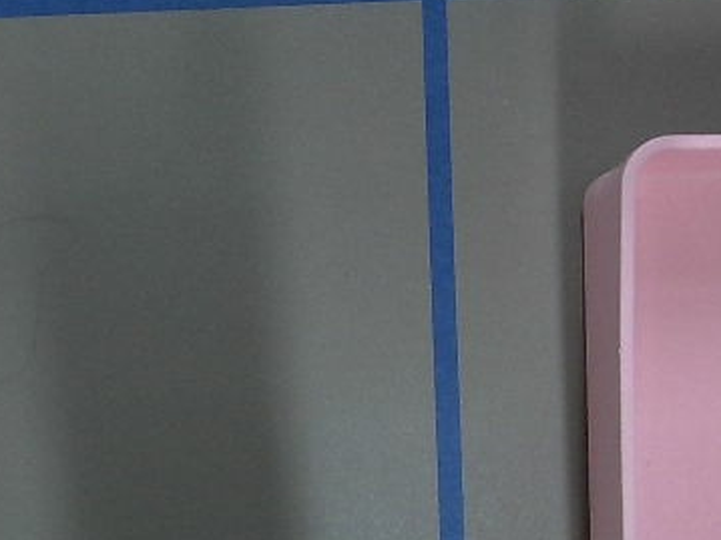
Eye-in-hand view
<question>What's the range from the camera to point (442,294)?</question>
<answer>38.2 cm</answer>
<question>How much distance separates the camera from point (105,209)?</question>
<answer>38.4 cm</answer>
<question>If I'm looking through this camera, how far away is point (43,51)?</question>
<answer>38.0 cm</answer>
